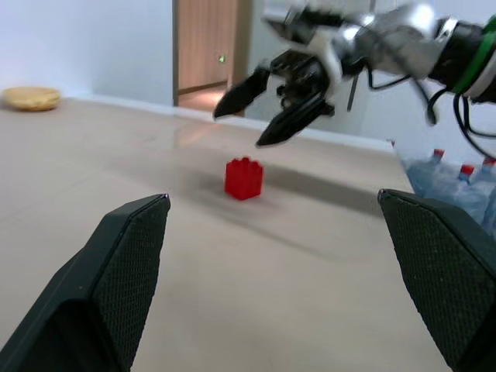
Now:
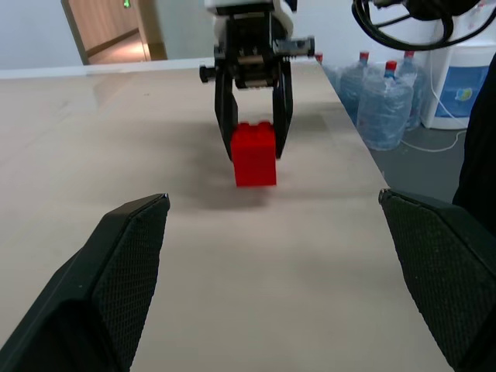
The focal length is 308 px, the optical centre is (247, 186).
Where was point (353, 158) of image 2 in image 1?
hidden
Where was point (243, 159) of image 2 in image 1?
moved
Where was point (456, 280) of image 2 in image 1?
on the gripper
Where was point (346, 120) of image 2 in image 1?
hidden
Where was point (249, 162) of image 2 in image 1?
moved
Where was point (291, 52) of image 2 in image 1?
moved
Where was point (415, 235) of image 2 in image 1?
on the gripper
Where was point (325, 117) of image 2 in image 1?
hidden
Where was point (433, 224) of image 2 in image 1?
on the gripper
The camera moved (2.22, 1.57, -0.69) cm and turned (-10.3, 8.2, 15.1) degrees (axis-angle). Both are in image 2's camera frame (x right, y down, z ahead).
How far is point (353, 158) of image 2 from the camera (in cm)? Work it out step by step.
Same point in image 1: hidden, so can't triangulate
Depth by eye ≈ 29.1 cm
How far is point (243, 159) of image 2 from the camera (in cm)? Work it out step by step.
Same point in image 1: it moved, so can't triangulate
Depth by eye ≈ 22.5 cm
